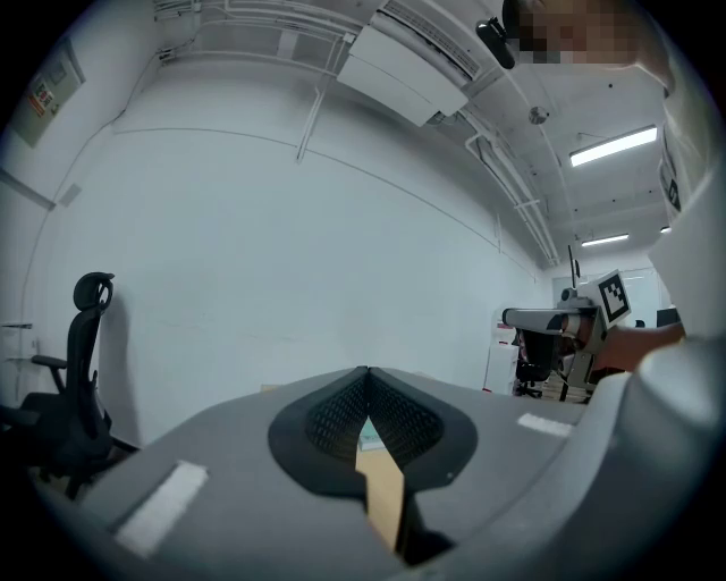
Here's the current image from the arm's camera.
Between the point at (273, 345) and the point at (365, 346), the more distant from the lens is the point at (365, 346).
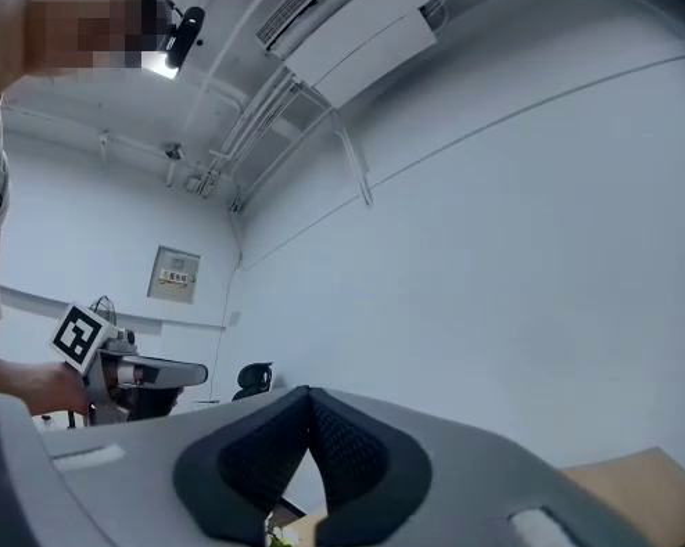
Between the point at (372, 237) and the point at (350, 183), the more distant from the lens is the point at (350, 183).
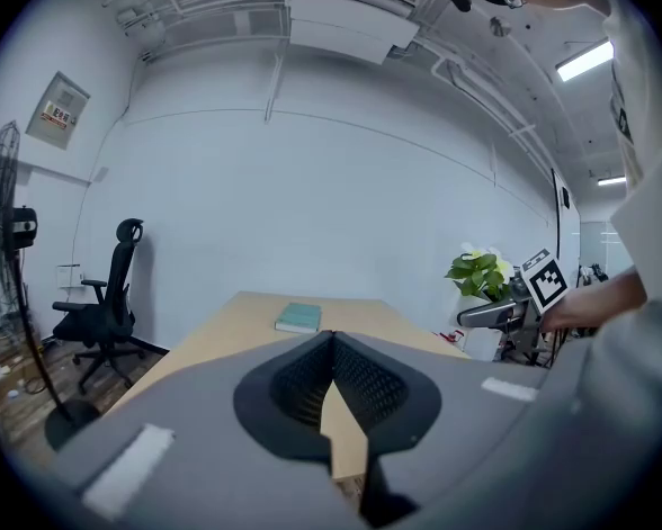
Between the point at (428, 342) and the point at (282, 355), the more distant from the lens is the point at (428, 342).
